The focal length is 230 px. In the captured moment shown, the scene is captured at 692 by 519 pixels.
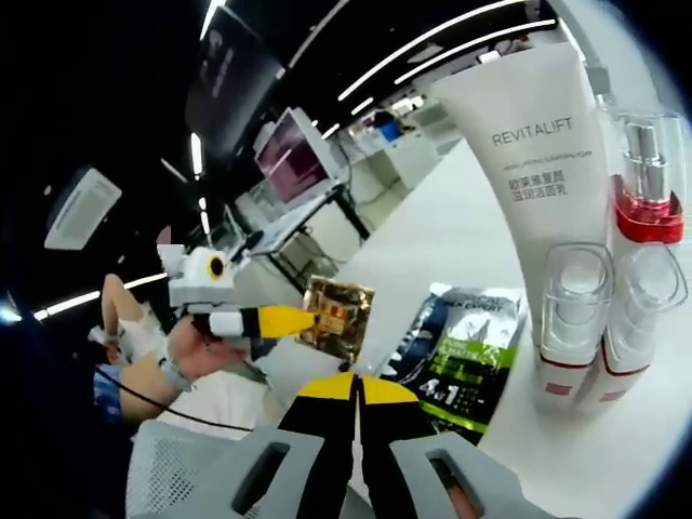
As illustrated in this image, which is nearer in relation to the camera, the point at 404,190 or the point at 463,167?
the point at 463,167

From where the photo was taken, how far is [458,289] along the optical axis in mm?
239

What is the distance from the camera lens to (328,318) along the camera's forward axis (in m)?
0.192

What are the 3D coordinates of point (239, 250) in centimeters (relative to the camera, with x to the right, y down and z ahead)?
(-71.9, -11.5, 124.2)

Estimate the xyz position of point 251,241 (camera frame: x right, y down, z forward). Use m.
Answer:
(-0.360, -0.093, 0.703)

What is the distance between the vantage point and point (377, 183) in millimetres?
3359

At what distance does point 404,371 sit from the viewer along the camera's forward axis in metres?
0.199

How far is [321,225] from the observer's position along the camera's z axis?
1.843 m

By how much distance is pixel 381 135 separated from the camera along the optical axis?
264.2 cm

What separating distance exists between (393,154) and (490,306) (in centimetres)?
292.3

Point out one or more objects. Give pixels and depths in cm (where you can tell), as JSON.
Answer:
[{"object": "tall white tube marked REVITALIFT", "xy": [534, 142], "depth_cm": 5.1}, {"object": "red-collared pump bottle", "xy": [644, 210]}, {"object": "small gold sachet", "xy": [338, 318], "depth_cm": 18.8}]

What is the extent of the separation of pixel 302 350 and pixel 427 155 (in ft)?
8.947

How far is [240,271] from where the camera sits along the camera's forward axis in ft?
5.274

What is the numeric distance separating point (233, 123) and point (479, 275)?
2.470 ft

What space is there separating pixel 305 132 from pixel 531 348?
612 millimetres

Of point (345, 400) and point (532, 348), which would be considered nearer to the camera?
point (345, 400)

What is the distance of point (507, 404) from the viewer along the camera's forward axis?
0.119 meters

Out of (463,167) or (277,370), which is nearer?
(277,370)
